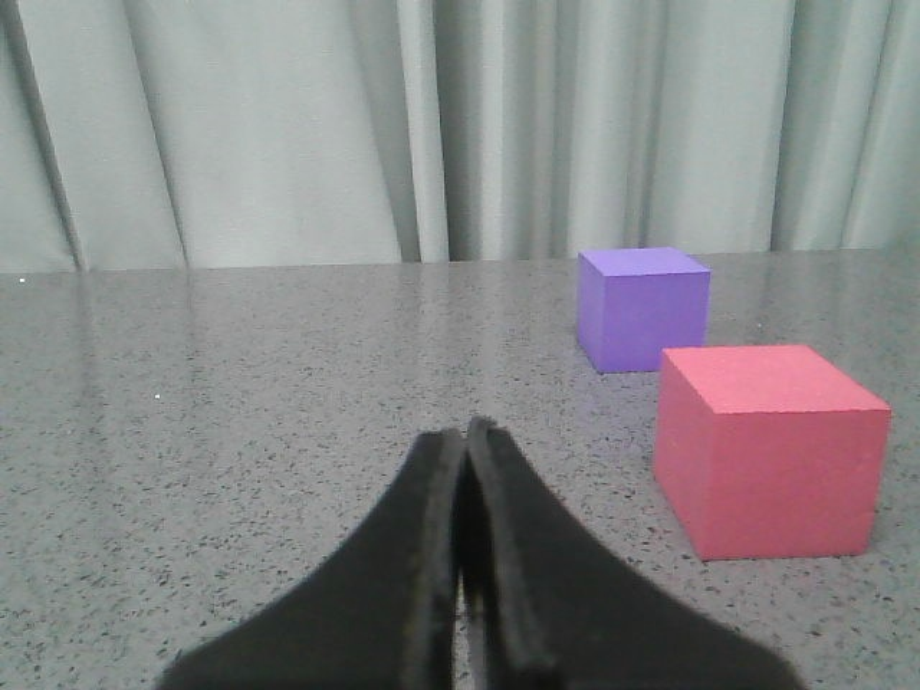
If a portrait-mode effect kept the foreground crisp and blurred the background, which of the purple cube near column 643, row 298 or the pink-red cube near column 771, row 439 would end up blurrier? The purple cube.
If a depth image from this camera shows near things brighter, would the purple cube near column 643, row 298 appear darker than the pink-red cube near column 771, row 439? Yes.
